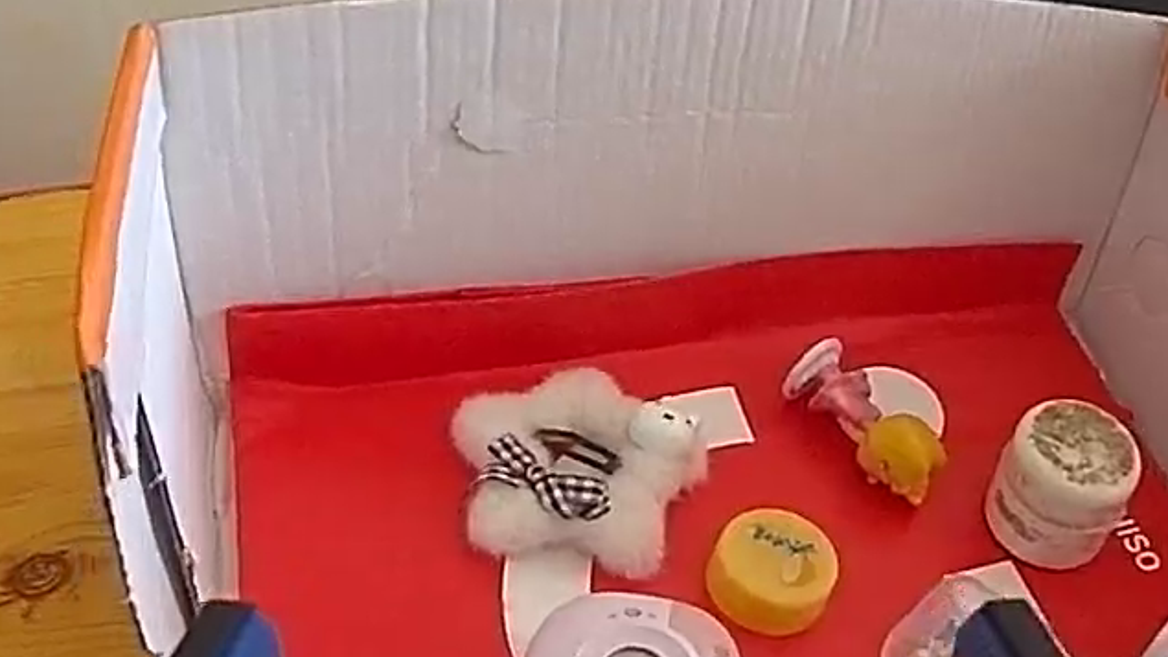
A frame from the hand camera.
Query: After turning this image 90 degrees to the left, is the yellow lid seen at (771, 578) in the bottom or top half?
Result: Top.
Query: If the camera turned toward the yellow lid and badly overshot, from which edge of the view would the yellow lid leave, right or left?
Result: Left.
